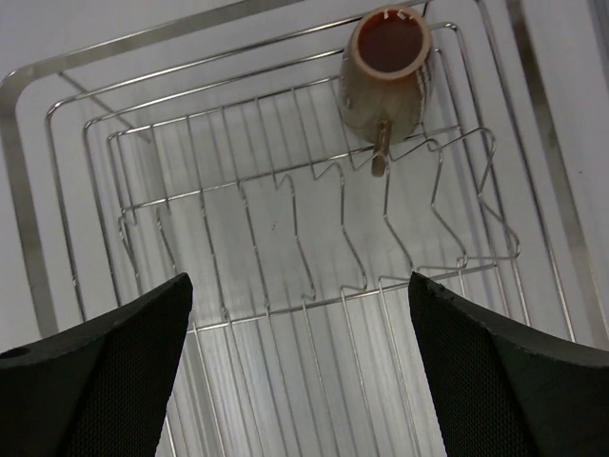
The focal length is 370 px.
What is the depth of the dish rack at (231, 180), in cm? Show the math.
Physical size ≈ 38.1 cm
Edge pixels: (67, 252), (509, 224)
Size in the image = sqrt((509 - 67)^2 + (252 - 224)^2) = 443 px
Depth = focal length * physical size / size in the image = 370 * 38.1 / 443 = 31.8 cm
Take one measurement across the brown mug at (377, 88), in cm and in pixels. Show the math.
Physical size ≈ 5.6 cm
Edge pixels: (340, 84), (429, 95)
Size in the image = sqrt((429 - 340)^2 + (95 - 84)^2) = 90 px
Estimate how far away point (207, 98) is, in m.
0.321
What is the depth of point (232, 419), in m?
0.318
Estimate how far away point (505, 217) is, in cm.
30.0
